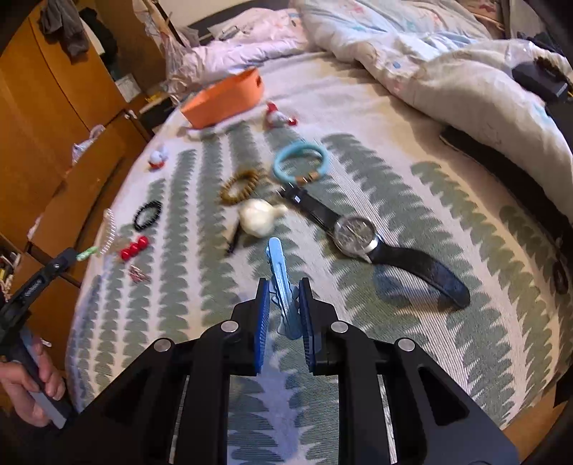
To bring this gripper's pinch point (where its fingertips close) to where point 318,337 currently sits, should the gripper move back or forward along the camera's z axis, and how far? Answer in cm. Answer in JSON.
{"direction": "back", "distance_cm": 5.8}

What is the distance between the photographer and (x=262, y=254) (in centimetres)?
19.8

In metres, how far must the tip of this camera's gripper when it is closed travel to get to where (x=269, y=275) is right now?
0.059

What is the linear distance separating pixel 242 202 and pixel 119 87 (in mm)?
1828

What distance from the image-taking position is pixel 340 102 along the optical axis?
33.6cm

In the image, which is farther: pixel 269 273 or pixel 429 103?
pixel 429 103

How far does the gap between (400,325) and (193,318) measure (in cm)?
18.1

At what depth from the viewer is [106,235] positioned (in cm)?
27.6

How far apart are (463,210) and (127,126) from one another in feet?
6.007

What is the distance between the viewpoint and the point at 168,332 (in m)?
0.189

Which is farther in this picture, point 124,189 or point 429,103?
point 124,189

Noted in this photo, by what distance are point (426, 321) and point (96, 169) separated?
1288 mm

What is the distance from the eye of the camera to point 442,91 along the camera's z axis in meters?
0.195

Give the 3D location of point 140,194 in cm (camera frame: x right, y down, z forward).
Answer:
(-28.5, -7.2, 37.4)

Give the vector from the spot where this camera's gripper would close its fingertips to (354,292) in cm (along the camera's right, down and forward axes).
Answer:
(5.4, 1.1, 3.0)

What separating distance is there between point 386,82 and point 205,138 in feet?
1.235

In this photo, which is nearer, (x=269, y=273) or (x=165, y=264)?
(x=269, y=273)

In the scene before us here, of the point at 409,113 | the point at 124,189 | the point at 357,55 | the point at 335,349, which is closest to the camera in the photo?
the point at 335,349

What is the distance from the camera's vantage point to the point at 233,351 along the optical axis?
66 mm

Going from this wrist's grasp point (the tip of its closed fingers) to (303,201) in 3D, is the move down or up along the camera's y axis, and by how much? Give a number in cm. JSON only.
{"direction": "up", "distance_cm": 6.3}

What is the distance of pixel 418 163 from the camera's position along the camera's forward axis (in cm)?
20.9

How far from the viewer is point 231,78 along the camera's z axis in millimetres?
474

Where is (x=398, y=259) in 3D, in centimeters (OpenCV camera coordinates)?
(8.2, 2.1, 14.3)

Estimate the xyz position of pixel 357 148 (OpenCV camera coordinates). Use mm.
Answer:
(90, -99, 245)

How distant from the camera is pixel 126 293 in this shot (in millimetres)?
238

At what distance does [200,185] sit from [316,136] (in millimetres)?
183

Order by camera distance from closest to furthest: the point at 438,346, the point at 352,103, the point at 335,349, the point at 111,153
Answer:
the point at 335,349 → the point at 438,346 → the point at 352,103 → the point at 111,153
